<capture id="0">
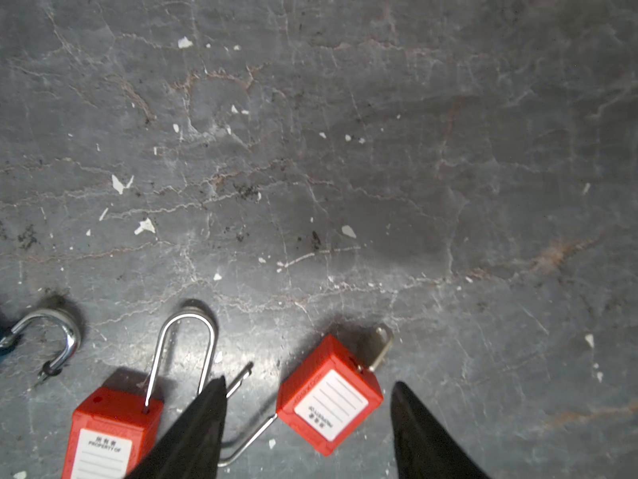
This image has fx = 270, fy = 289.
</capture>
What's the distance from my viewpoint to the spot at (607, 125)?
15.3 centimeters

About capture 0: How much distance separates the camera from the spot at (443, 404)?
17.0 centimeters

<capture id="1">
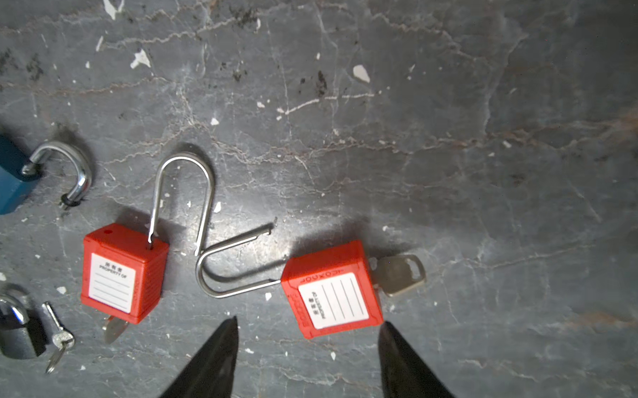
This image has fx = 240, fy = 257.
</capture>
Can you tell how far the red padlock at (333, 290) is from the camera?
12.4 centimeters

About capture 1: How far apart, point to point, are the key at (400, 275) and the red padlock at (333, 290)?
4.4 centimeters

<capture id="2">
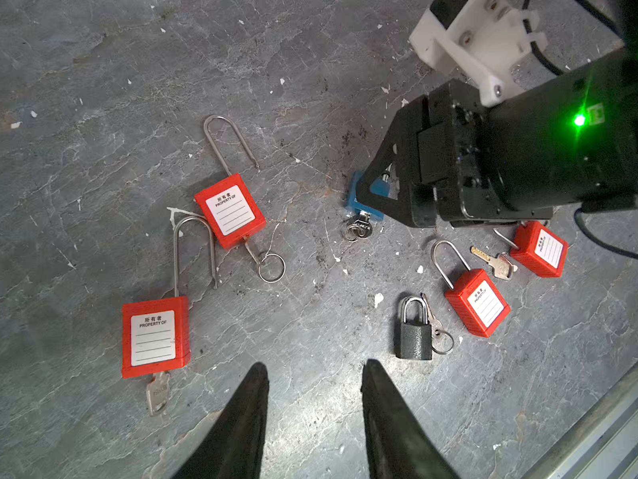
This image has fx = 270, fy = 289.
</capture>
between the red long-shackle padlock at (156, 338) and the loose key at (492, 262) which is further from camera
The loose key

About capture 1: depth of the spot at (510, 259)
13.4 centimeters

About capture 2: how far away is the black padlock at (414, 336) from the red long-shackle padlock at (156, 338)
20.2 centimeters

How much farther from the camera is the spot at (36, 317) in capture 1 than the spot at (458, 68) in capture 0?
3.5 centimeters

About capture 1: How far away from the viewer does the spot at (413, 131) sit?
11.9 centimeters

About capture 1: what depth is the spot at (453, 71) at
11.0 centimeters

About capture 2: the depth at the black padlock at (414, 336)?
23.7 centimeters

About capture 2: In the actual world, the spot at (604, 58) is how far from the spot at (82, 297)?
31.8 centimeters

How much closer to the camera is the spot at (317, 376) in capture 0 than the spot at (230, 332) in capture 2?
7.6 centimeters

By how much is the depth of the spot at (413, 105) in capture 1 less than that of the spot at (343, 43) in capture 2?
16.5 centimeters

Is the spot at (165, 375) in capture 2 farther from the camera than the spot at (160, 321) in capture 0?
Yep

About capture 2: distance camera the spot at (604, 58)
10.4 centimeters

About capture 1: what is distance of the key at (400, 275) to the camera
14.2 centimeters

